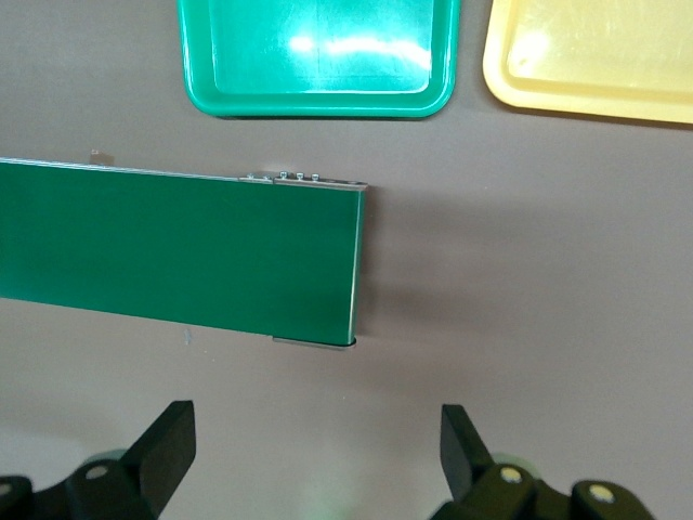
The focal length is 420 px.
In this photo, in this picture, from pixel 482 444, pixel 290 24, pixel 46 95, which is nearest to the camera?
pixel 482 444

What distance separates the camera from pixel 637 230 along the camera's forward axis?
396 mm

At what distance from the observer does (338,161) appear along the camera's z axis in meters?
0.424

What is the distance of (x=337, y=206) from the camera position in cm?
36.8

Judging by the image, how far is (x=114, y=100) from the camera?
443mm

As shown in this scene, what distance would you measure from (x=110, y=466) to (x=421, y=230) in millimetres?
361

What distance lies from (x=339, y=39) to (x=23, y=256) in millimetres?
392

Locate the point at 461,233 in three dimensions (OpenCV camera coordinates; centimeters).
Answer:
(11.4, -2.9, 42.5)

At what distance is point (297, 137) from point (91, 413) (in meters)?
0.490

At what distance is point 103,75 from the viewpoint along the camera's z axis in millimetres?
437

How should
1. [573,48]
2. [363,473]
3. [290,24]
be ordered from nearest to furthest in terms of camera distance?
[573,48], [290,24], [363,473]

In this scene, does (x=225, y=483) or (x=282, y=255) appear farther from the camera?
(x=225, y=483)

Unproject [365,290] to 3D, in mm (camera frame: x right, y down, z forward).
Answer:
(18, 32, 461)

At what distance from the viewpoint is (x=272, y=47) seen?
15.73 inches

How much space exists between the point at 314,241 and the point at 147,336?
0.292 meters

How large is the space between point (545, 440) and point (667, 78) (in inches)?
15.27

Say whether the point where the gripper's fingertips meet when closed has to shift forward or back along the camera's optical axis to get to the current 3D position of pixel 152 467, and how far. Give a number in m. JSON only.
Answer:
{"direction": "back", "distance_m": 0.046}

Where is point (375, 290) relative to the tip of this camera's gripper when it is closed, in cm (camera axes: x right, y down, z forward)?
(3.9, -2.8, 29.6)

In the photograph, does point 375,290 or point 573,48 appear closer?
point 573,48

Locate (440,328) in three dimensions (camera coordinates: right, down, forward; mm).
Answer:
(100, 74, 461)

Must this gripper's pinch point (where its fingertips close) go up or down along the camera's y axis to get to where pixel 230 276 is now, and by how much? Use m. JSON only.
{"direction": "up", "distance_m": 0.045}

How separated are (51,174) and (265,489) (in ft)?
1.542

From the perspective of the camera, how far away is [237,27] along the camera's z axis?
399 mm

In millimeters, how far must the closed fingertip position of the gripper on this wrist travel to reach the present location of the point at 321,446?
416

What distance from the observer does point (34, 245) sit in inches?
16.92

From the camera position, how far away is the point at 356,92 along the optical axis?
0.398m

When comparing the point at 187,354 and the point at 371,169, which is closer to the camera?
the point at 371,169
